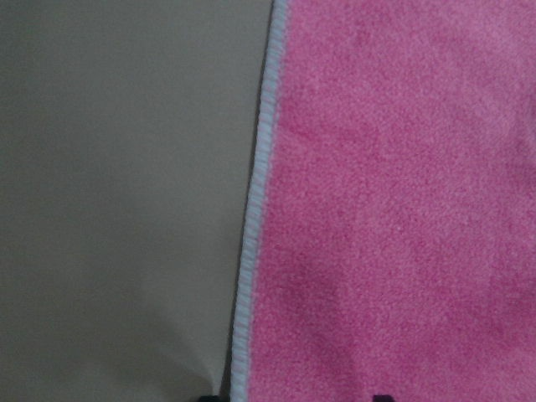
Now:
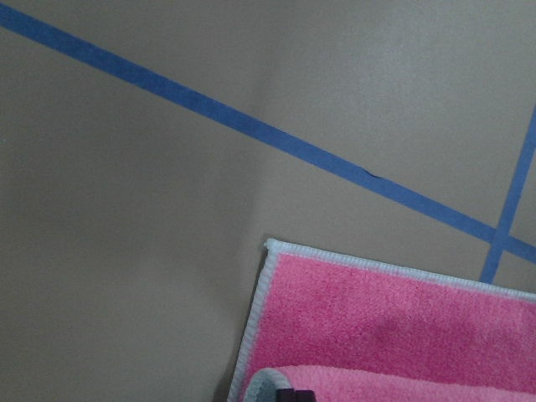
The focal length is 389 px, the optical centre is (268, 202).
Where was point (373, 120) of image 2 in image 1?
out of view
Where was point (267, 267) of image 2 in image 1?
[279, 6]
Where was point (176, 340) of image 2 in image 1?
[170, 113]
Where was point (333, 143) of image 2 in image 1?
out of view
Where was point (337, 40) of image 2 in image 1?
out of view
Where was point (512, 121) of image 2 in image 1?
out of view
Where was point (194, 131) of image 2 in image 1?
out of view
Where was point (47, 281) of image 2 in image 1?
out of view
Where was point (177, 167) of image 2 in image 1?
out of view
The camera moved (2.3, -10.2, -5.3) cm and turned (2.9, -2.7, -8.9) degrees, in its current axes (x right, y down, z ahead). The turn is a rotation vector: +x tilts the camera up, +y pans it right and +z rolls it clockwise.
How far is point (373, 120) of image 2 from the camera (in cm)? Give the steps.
In image 1: out of view, so can't triangulate
Estimated depth ≈ 22.3 cm
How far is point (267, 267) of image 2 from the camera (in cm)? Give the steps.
In image 1: (279, 6)
Lens distortion: small
Without the rotation = (279, 6) rotated by (-2.9, 2.7, 8.9) degrees = (325, 35)
Parallax in y = 35 - 267 = -232 px
Pixels from centre = 35 - 202 = -167 px
Depth = (focal length · move down - pixels from centre · move ahead) / parallax = (389 · (-10.2) - (-167) · (-5.3)) / (-232) = (-3967.8 - 885.1) / (-232) = -4852.9 / (-232) = 20.9 cm
